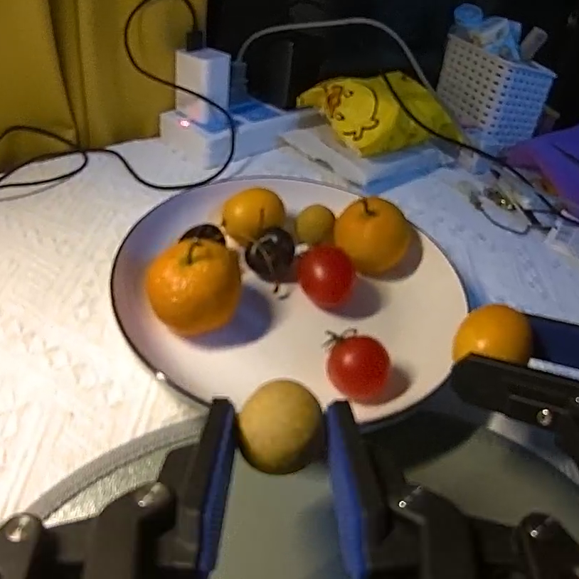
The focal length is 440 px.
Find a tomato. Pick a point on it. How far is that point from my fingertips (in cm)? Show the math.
Where the fingertips would meet: at (275, 420), depth ~ 13.1 cm
Tomato: at (325, 272), depth ~ 21.0 cm
Forward = object depth - fingertip depth = 21.0 - 13.1 = 7.9 cm
Right of the fingertips ~ 2.4 cm
Down from the fingertips ~ -5.2 cm
Straight-line distance = sqrt(forward**2 + right**2 + down**2) = sqrt(7.9**2 + 2.4**2 + (-5.2)**2) = 9.8 cm
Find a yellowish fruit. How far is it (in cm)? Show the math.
Location: (282, 419)
Edge pixels: (280, 380), (280, 474)
Size in the image = 474 - 380 = 94 px
Physical size ~ 2.5 cm
Depth = focal length * physical size / size in the image = 440 * 2.5 / 94 = 11.7 cm
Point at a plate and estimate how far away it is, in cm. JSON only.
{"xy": [274, 336], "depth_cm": 20.9}
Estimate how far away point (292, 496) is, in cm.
15.9
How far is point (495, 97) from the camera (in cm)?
35.8
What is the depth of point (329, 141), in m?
0.339
